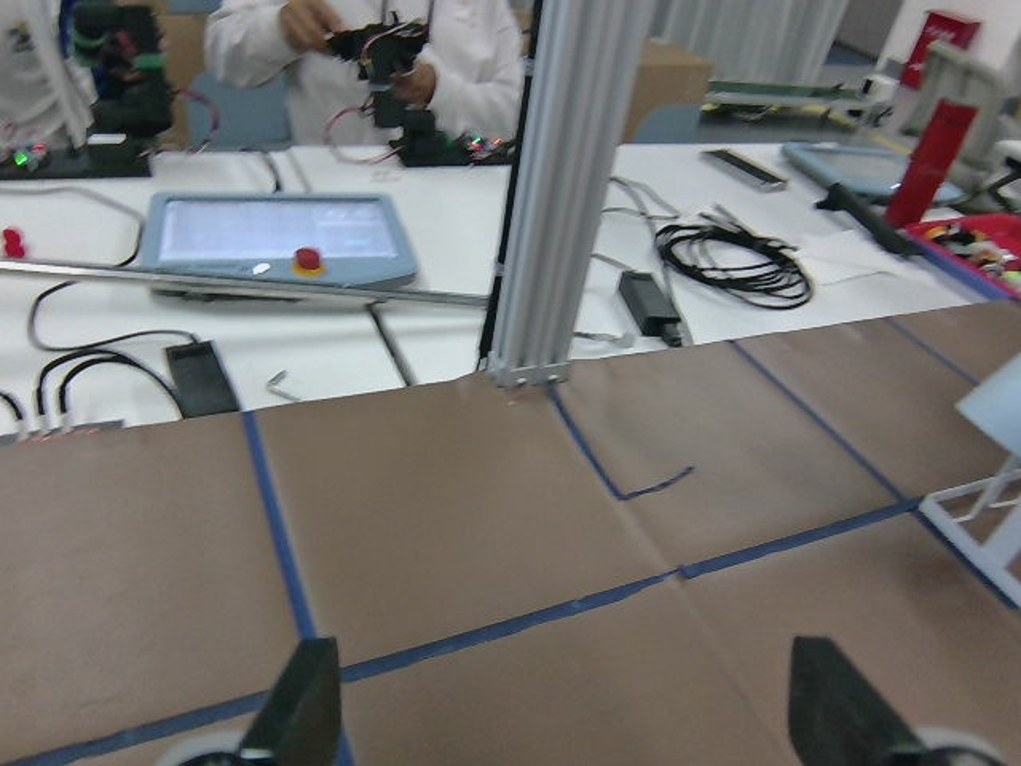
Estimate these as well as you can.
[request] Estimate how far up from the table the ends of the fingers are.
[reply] The tool tip's height over the table is 26.1 centimetres.
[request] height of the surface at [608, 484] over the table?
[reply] Relative to the table, the height of the surface at [608, 484] is 0.0 centimetres.
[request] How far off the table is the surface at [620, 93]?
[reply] Measured up from the table, the surface at [620, 93] is at 25.7 centimetres.
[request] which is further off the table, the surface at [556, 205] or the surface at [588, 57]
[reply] Of the surface at [556, 205] and the surface at [588, 57], the surface at [588, 57] is higher.
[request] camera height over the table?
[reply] The lens's height over the table is 40.2 centimetres.
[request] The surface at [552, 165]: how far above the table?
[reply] Relative to the table, the height of the surface at [552, 165] is 20.9 centimetres.
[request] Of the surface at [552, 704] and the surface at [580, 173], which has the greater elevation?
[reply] The one that's higher is the surface at [580, 173].
